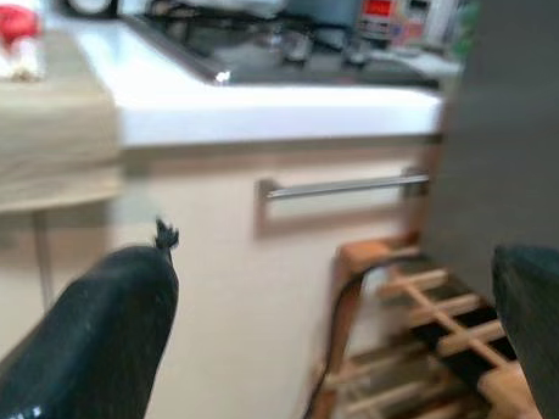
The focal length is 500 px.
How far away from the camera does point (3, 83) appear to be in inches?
13.80

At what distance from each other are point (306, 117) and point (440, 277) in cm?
23.3

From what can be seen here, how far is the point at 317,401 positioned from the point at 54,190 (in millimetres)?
437

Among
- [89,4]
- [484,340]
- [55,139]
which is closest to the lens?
[55,139]

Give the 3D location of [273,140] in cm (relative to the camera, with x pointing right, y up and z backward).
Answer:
(-0.5, 6.1, -44.0)

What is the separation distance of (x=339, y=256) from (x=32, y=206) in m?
0.31

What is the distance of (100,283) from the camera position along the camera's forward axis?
7.5cm

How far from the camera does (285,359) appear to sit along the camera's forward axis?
58.9cm

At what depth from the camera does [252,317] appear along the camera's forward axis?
53.1 cm

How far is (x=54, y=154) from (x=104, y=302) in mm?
307

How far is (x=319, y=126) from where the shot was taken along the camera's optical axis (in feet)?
1.44

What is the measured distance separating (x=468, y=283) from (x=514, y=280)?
449 mm

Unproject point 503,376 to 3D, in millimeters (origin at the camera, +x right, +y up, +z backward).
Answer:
(183, -137, -394)

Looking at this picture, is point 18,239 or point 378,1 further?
point 378,1

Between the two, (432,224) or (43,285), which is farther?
(432,224)

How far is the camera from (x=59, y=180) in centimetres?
35.4

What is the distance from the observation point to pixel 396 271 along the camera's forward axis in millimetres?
533

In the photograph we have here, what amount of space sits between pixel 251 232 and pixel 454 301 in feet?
0.72

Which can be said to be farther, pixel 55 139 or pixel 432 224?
pixel 432 224

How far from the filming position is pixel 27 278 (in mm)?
408

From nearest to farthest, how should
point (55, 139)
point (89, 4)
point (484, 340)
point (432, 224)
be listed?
point (55, 139)
point (484, 340)
point (432, 224)
point (89, 4)

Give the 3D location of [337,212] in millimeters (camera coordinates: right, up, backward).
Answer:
(61, -4, -509)

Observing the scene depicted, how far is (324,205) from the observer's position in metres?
0.50
